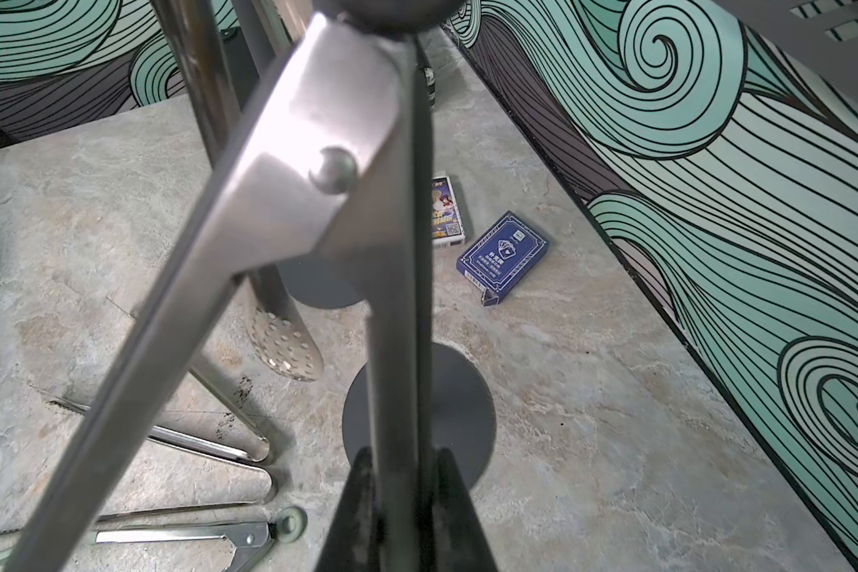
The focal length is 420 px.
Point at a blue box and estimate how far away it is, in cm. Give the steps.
Location: (508, 249)
Opposite edges: (477, 238), (520, 278)
Span in the image = √((520 − 477)² + (278 − 238)²) = 59 px
True span ≈ 6.4 cm
Distance = focal length × true span / span in the image = 420 × 6.4 / 59 = 45.6 cm
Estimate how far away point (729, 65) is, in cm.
33.3
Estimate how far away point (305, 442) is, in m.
0.395
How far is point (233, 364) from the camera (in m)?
0.435
